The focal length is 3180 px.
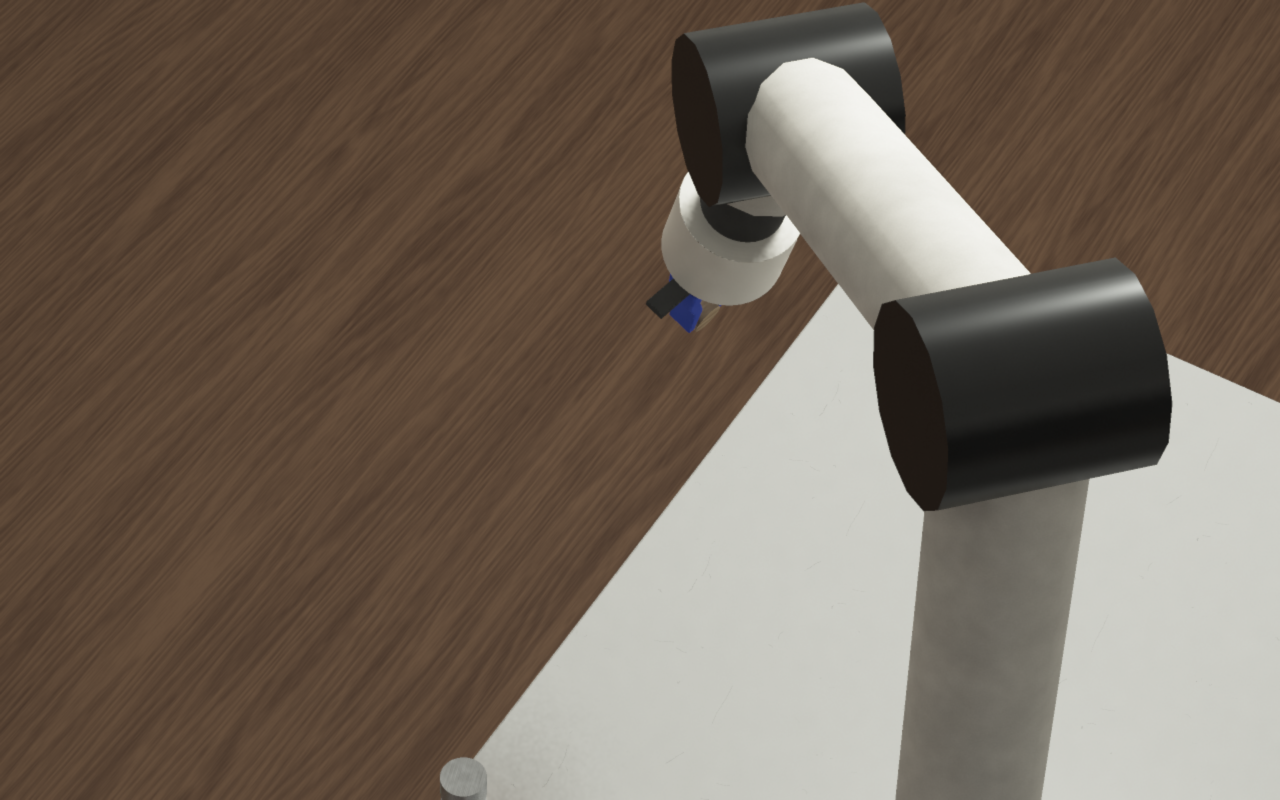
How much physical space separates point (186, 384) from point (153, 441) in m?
0.089

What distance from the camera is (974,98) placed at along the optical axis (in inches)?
153.57

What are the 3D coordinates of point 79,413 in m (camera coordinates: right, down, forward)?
(-0.619, 0.015, 3.515)

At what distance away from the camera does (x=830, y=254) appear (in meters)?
1.739

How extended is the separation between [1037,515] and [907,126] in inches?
91.10

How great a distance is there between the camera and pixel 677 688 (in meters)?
2.450

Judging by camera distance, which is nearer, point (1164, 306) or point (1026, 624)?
point (1026, 624)

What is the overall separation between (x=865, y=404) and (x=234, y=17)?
1.548 m

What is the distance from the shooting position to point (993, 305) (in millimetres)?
1541

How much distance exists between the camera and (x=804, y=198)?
1.786 metres

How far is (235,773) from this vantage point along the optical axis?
3.209 meters

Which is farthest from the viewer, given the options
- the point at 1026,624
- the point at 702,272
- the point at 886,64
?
the point at 702,272

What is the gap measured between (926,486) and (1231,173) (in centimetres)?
235.8

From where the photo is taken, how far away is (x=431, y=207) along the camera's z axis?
3744mm

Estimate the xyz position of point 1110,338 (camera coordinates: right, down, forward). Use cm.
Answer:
(22.7, -3.0, 153.6)

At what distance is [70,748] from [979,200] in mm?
1275

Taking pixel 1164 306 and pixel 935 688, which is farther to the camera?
pixel 1164 306

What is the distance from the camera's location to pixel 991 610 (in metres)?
1.633

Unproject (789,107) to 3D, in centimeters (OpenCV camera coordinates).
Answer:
(8.7, -17.0, 185.3)

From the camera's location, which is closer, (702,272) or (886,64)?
(886,64)

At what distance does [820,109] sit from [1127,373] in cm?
35.8

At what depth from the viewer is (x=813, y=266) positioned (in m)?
3.703

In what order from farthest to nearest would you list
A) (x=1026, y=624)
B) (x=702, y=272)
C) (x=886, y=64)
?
(x=702, y=272) > (x=886, y=64) > (x=1026, y=624)
